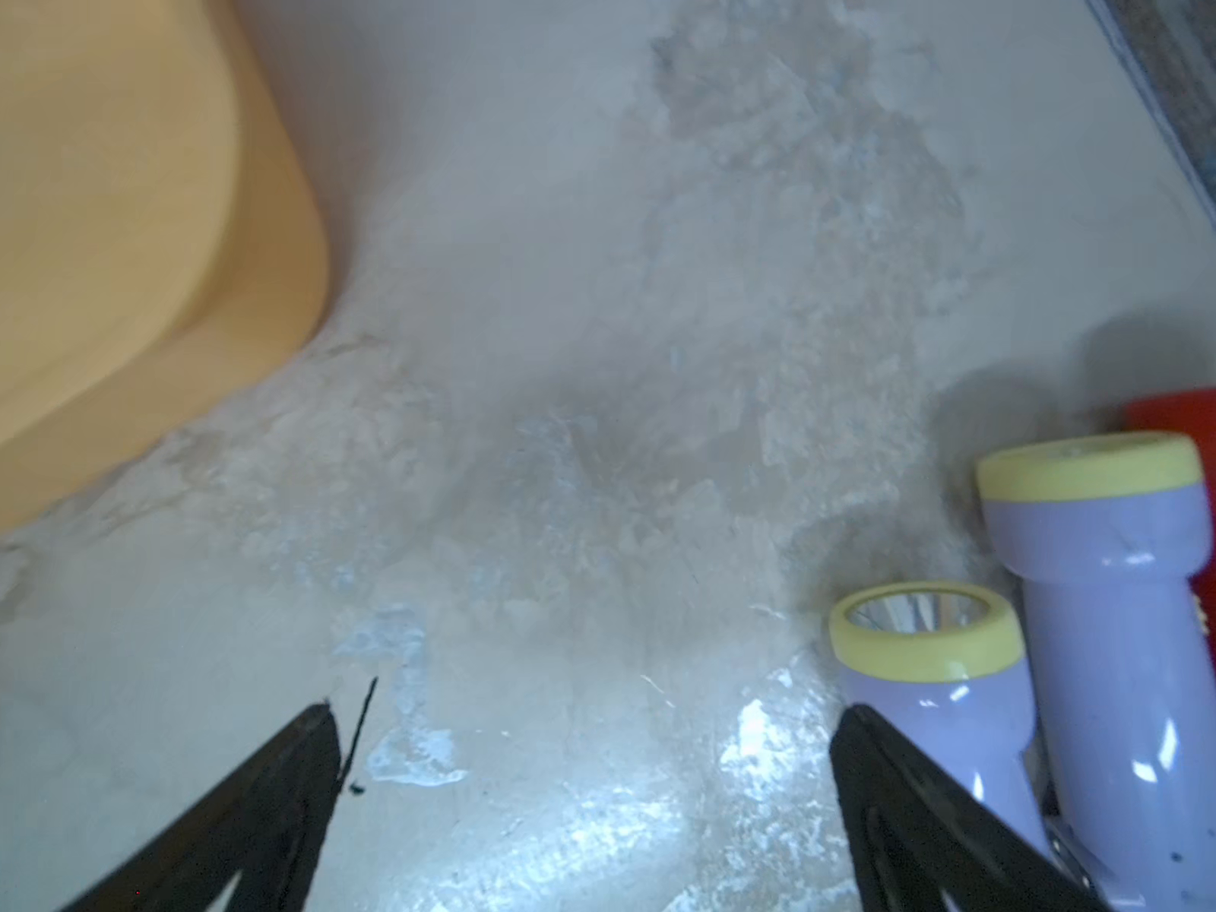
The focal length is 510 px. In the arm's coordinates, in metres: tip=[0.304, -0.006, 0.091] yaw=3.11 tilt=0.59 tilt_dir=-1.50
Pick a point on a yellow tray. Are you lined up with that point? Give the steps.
Yellow tray: at (98, 254)
Going straight down, the gripper lands at: (606, 644)
Gap right in the image ≈ -0.188 m
Gap up in the image ≈ 0.127 m
Image right, in the arm's axes = (cos(yaw), sin(yaw)) = (cos(3.11), sin(3.11)) = (-1.000, 0.032)
Image up, in the arm's axes = (-sin(yaw), cos(yaw)) = (-0.032, -1.000)
Move = gap right · image right + gap up · image up = -0.188 · (-1.000, 0.032) + 0.127 · (-0.032, -1.000) = (0.184, -0.133) m
Target = tip + move = (0.304, -0.006) + (0.184, -0.133) = (0.488, -0.139) m
Distance to move = √(0.184² + (-0.133)²) = 0.227 m
Lined up (within 0.02 m)? 0.227 ≥ 0.02, so no
